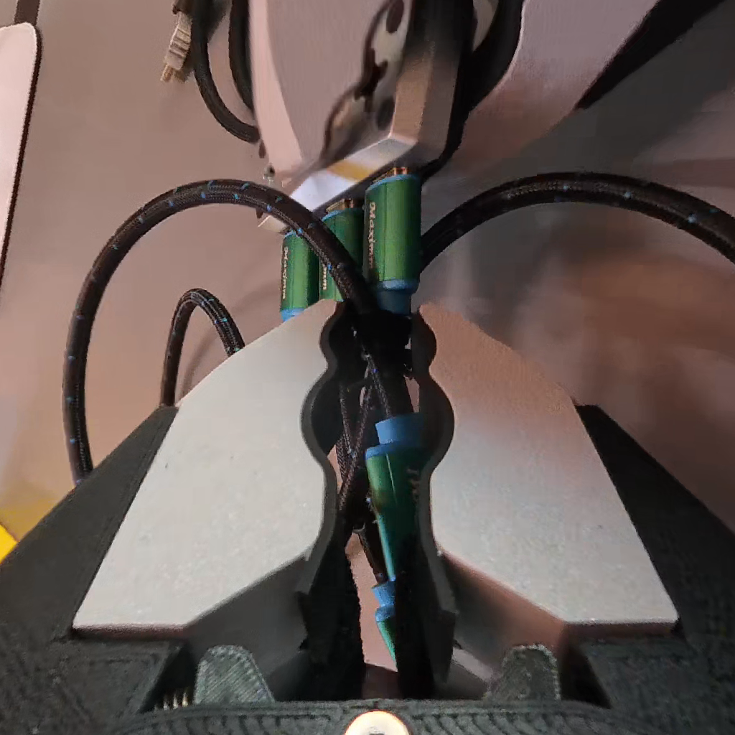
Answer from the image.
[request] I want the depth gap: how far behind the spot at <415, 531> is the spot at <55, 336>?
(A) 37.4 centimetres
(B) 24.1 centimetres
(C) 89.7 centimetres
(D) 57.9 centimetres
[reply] B
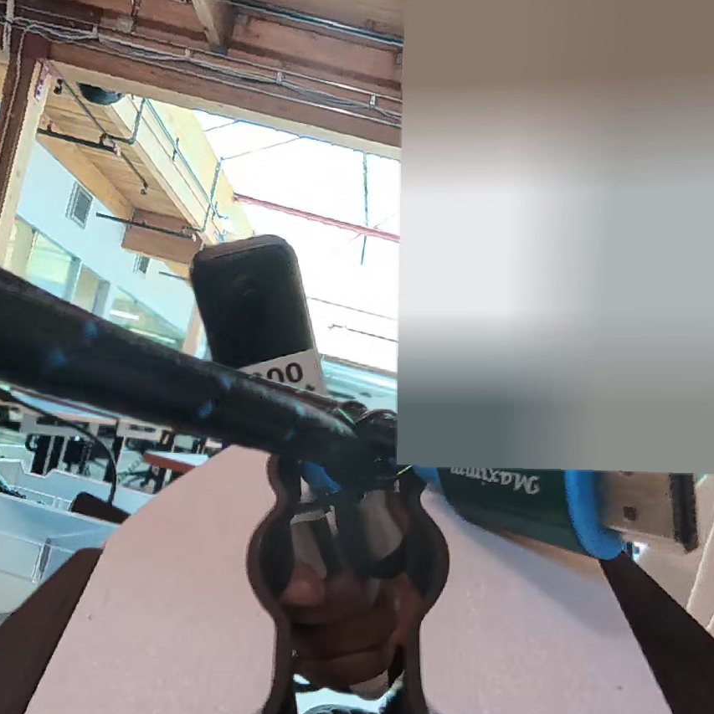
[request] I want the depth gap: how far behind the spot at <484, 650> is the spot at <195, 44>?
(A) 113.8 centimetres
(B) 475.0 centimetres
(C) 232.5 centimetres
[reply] B
